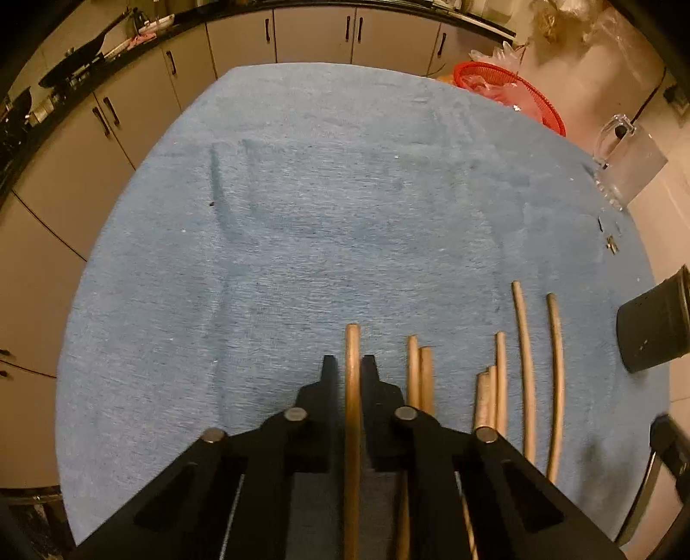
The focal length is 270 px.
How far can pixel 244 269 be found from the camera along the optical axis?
0.467ft

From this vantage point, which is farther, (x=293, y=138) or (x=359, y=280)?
(x=293, y=138)

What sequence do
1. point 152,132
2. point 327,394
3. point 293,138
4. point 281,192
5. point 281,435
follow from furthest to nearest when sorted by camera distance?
point 152,132
point 293,138
point 281,192
point 327,394
point 281,435

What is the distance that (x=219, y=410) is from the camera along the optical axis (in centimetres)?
11.4

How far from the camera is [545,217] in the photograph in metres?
0.18

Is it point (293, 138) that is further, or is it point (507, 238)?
point (293, 138)

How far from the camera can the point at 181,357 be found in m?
0.12

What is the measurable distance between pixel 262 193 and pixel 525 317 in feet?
0.63

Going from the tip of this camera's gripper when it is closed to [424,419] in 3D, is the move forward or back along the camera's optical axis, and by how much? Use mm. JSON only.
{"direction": "back", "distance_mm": 56}

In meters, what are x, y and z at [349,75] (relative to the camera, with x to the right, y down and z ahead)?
(0.006, -0.283, 0.251)

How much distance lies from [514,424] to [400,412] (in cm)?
10.1

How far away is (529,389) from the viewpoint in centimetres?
12.4

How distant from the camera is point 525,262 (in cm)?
16.1

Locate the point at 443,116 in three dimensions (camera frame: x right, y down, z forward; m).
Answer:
(0.109, -0.196, 0.225)

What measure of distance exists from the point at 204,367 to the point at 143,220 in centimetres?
12.6

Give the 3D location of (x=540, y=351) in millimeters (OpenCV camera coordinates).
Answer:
(131, 37, 137)

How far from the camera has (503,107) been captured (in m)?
0.27

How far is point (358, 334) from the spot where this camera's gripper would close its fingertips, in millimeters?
17

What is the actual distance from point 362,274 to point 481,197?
0.406ft

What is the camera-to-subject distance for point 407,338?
0.14 meters

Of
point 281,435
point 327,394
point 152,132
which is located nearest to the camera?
point 281,435

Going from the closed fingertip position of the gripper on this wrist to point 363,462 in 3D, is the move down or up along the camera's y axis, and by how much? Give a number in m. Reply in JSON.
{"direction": "down", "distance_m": 0.047}

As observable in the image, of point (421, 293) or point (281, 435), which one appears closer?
point (281, 435)

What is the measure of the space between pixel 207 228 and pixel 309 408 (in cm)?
13.0

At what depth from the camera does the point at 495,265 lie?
0.16 meters

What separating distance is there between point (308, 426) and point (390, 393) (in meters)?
0.03

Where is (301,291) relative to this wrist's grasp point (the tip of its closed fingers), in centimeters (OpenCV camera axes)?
(-2.2, -3.7, 1.0)
